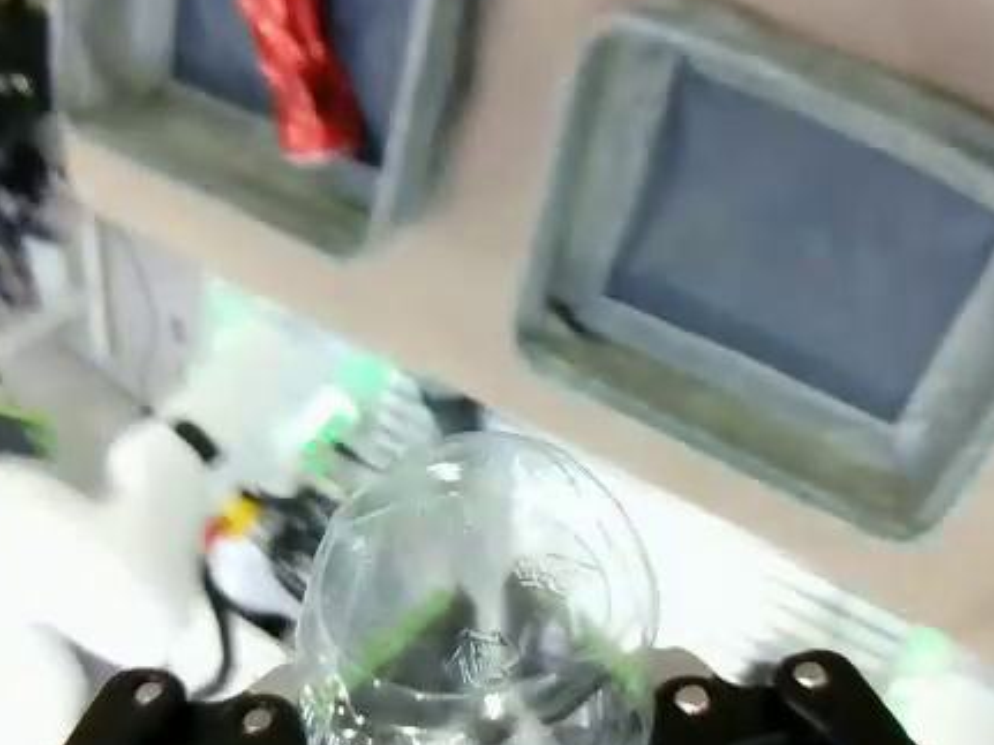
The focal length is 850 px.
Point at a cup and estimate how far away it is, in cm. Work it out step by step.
Pixel: (473, 623)
Edges: (291, 666), (656, 666)
Apparent size = 656 − 291 = 365 px
Real size ≈ 5.1 cm
Depth = focal length × real size / apparent size = 850 × 5.1 / 365 = 11.9 cm
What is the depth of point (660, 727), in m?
0.096
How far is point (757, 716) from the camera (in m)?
0.103
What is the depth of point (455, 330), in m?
0.616
